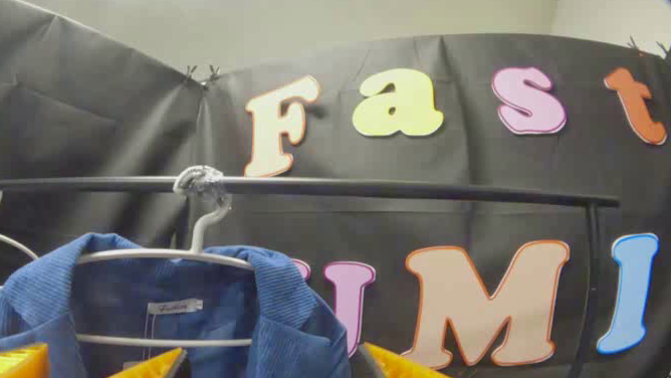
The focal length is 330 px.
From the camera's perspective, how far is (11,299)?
4.71 inches

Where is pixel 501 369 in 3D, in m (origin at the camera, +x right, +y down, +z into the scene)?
(0.379, 0.403, 0.504)

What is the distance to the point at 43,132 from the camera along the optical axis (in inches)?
21.40

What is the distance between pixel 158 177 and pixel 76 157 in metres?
0.594

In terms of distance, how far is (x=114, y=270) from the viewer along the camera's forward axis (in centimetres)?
21.6

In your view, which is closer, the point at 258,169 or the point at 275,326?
the point at 275,326

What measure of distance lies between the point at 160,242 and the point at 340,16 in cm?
111.6

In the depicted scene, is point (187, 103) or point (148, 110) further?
point (187, 103)

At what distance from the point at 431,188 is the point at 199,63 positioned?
135.3 centimetres

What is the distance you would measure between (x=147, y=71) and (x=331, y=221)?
2.888 feet

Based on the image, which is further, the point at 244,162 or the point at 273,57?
the point at 273,57

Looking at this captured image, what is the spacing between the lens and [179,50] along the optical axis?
122.8 centimetres

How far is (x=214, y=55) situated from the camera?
4.187 feet

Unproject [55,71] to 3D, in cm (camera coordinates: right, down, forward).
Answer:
(-75.6, -41.9, 58.6)

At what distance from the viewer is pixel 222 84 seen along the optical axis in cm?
116.5

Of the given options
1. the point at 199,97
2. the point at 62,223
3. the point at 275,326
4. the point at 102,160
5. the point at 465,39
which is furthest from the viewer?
the point at 199,97

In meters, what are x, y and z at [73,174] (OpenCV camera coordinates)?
(-0.654, -0.062, 0.610)

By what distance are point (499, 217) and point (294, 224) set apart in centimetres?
48.9

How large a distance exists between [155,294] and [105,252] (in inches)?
2.67

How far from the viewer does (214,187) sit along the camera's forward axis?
29.1cm

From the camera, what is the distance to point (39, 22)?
517 millimetres

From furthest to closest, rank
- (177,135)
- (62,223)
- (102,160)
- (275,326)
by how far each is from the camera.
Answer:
(177,135)
(102,160)
(62,223)
(275,326)

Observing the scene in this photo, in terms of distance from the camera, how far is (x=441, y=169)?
2.346 feet
